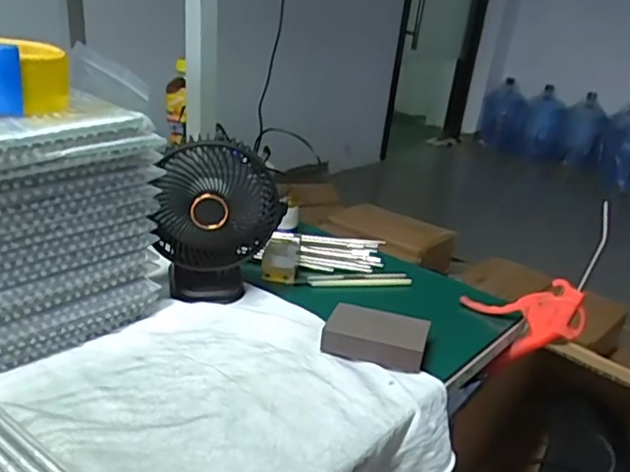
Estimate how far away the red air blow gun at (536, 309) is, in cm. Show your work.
Endpoints: (460, 303), (609, 202)
Real size ≈ 18.8 cm
Size in the image = √((609 - 460)² + (303 - 202)²) = 180 px
Focal length ≈ 590 px
Depth = focal length · real size / size in the image = 590 · 18.8 / 180 = 61.6 cm
